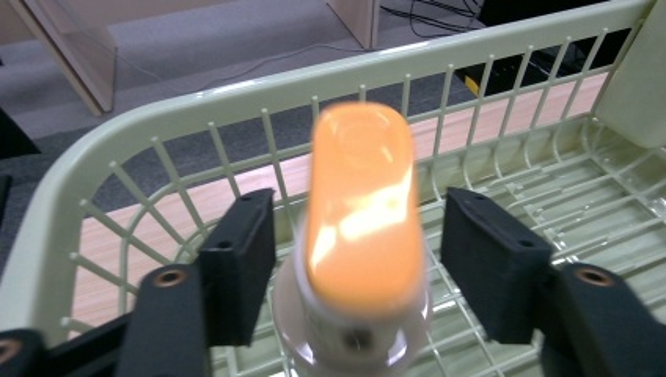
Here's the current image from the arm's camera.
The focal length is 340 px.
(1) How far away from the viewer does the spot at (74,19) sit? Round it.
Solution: From the lens, the spot at (74,19) is about 112 cm away.
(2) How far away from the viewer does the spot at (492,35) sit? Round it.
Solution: From the lens, the spot at (492,35) is about 21 cm away.
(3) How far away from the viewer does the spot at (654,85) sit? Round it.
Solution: From the lens, the spot at (654,85) is about 23 cm away.
